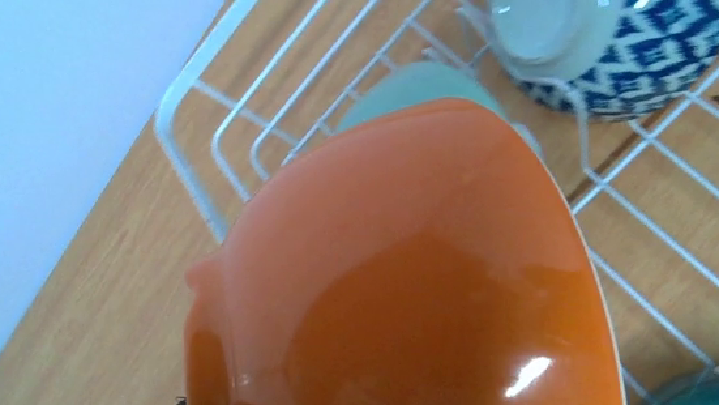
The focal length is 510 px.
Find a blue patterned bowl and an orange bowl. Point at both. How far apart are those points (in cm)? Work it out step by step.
Blue patterned bowl: at (623, 18), depth ≈ 19.8 cm
Orange bowl: at (406, 397), depth ≈ 6.9 cm
Offset in the image plane ≈ 14.2 cm
Depth offset = 19.8 − 6.9 = 12.9 cm
Total distance = √(offset in the image plane² + depth offset²) = √(14.2² + 12.9²) = 19.2 cm
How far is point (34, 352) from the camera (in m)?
0.526
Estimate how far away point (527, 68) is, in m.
0.231
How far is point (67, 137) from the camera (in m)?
0.468
